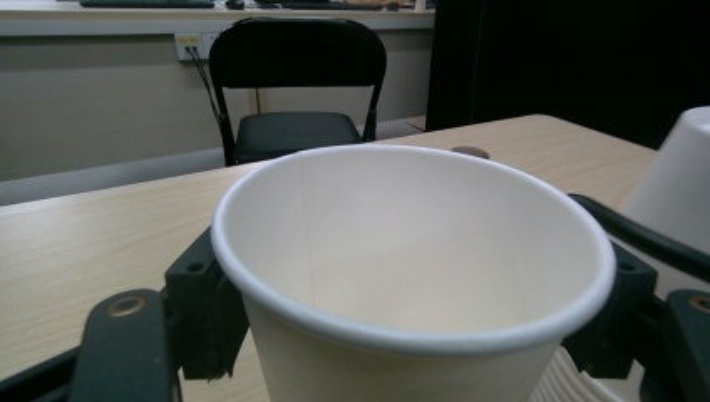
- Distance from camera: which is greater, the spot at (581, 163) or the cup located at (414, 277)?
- The spot at (581, 163).
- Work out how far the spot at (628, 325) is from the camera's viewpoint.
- 6.9 centimetres.
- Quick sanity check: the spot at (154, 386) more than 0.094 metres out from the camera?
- No.
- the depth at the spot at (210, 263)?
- 6.9 centimetres.
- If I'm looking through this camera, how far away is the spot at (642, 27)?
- 98.5 centimetres.
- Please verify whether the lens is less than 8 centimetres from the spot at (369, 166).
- No.
